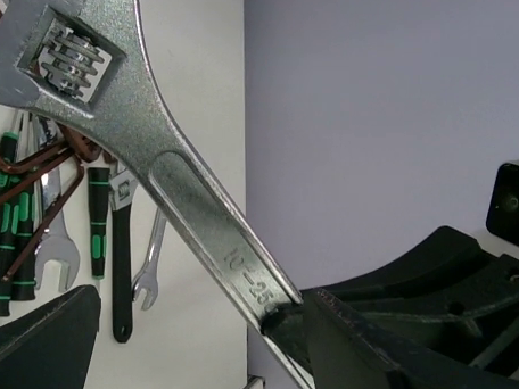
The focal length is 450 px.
Robot hand: nearer to the small silver wrench located at (56, 247) or to the large silver adjustable wrench located at (81, 10)? Return JSON.
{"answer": "large silver adjustable wrench"}
